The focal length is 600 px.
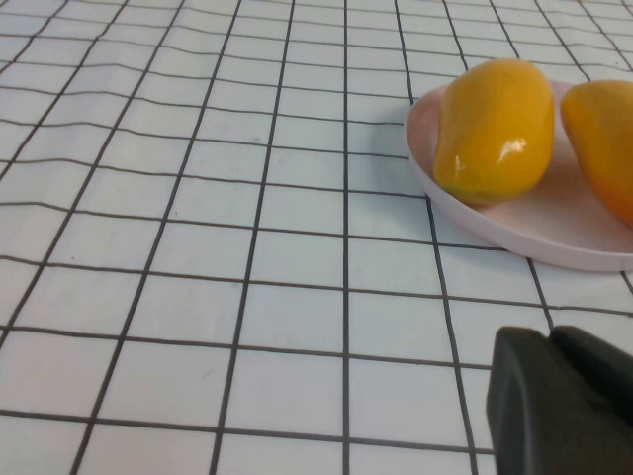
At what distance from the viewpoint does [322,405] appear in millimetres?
245

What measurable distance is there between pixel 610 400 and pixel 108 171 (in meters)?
0.319

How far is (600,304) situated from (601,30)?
376mm

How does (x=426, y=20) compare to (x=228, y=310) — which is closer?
(x=228, y=310)

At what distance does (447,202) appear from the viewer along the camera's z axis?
1.062 feet

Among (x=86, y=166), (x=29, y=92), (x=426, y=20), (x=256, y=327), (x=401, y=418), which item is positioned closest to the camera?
(x=401, y=418)

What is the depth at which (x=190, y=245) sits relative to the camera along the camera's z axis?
31.1 centimetres

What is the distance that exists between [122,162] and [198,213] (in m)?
0.067

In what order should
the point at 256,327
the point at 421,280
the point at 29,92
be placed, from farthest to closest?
the point at 29,92 > the point at 421,280 > the point at 256,327

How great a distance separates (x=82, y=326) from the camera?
268mm

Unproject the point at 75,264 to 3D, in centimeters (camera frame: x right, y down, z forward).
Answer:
(-11.7, 0.9, 29.6)

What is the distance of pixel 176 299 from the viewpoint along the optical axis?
0.928ft

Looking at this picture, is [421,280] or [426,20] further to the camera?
[426,20]

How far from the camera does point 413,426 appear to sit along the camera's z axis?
0.791 ft

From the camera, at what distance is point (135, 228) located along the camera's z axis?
318 mm

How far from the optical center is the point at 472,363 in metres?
0.266

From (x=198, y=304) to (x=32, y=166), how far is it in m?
0.150

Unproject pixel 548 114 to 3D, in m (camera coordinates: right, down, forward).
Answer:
(0.125, -0.070, 0.321)

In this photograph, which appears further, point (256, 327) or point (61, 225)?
point (61, 225)

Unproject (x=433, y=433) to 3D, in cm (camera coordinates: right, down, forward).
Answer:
(4.8, 7.5, 23.9)

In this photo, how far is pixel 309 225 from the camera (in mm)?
329

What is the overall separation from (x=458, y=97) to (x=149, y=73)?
23.2 centimetres

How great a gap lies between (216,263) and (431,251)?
0.114m
